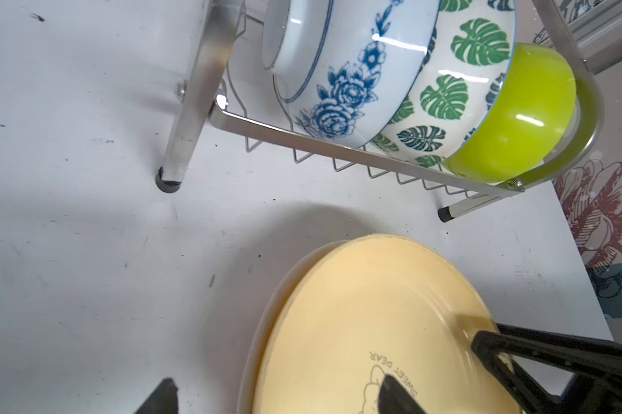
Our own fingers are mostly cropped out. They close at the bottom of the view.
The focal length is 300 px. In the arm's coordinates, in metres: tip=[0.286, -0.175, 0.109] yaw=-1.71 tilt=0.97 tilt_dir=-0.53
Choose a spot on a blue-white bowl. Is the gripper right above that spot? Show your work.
Blue-white bowl: at (352, 48)
Where the gripper would land: (188, 375)
Offset right in the image: about 0.027 m
Offset up in the image: about 0.131 m
Image right, in the arm's axes = (cos(yaw), sin(yaw)) = (cos(-1.71), sin(-1.71)) = (-0.139, -0.990)
Image up, in the arm's axes = (-sin(yaw), cos(yaw)) = (0.990, -0.139)
Move = offset right * image right + offset up * image up = 0.027 * (-0.139, -0.990) + 0.131 * (0.990, -0.139) = (0.126, -0.045) m
New position = tip + move = (0.286, -0.175) + (0.126, -0.045) = (0.412, -0.220) m
Length of the move = sqrt(0.126^2 + (-0.045)^2) = 0.134 m
Lined up (within 0.02 m)? 0.134 >= 0.02, so no
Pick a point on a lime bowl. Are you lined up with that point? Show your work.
Lime bowl: at (519, 108)
Where the gripper would land: (188, 375)
Offset right in the image: about 0.188 m
Offset up in the image: about 0.163 m
Image right, in the arm's axes = (cos(yaw), sin(yaw)) = (cos(-1.71), sin(-1.71)) = (-0.139, -0.990)
Image up, in the arm's axes = (-sin(yaw), cos(yaw)) = (0.990, -0.139)
Move = offset right * image right + offset up * image up = 0.188 * (-0.139, -0.990) + 0.163 * (0.990, -0.139) = (0.135, -0.209) m
New position = tip + move = (0.286, -0.175) + (0.135, -0.209) = (0.421, -0.384) m
Length of the move = sqrt(0.135^2 + (-0.209)^2) = 0.249 m
Lined up (within 0.02 m)? 0.249 >= 0.02, so no
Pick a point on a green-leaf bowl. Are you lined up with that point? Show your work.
Green-leaf bowl: at (467, 72)
Where the gripper would land: (188, 375)
Offset right in the image: about 0.098 m
Offset up in the image: about 0.140 m
Image right, in the arm's axes = (cos(yaw), sin(yaw)) = (cos(-1.71), sin(-1.71)) = (-0.139, -0.990)
Image up, in the arm's axes = (-sin(yaw), cos(yaw)) = (0.990, -0.139)
Move = offset right * image right + offset up * image up = 0.098 * (-0.139, -0.990) + 0.140 * (0.990, -0.139) = (0.125, -0.116) m
New position = tip + move = (0.286, -0.175) + (0.125, -0.116) = (0.411, -0.291) m
Length of the move = sqrt(0.125^2 + (-0.116)^2) = 0.171 m
Lined up (within 0.02 m)? 0.171 >= 0.02, so no
